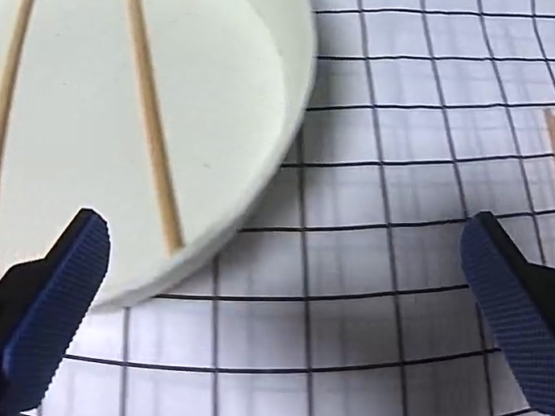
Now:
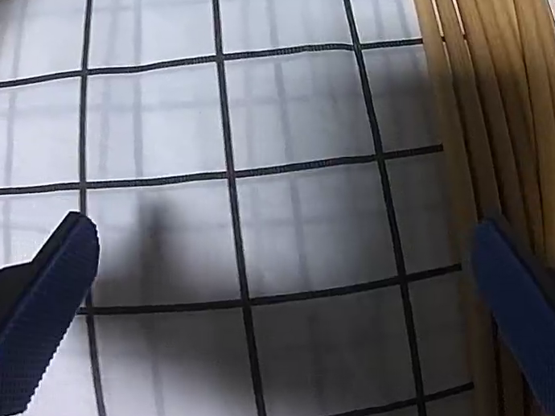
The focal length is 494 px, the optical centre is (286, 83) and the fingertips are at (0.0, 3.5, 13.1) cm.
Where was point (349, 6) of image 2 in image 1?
[528, 190]
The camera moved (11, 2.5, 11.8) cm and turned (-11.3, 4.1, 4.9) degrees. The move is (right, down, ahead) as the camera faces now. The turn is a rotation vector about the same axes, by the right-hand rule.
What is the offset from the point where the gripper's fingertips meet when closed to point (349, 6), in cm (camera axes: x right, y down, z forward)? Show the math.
Same point in image 1: (528, 190)
Lens distortion: too large to triangulate
Estimated depth ~ 17.4 cm
Right of the camera = (x - centre x) * depth / focal length = (349 - 286) * 17.4 / 494 = 2.2 cm
Down from the camera = (y - centre y) * depth / focal length = (6 - 83) * 17.4 / 494 = -2.7 cm
Offset = (right, down, depth) - fingertips = (2.2, -2.7, 17.4) - (0.0, 3.5, 13.1) = (2.2, -6.2, 4.3) cm
Between the fingers? no
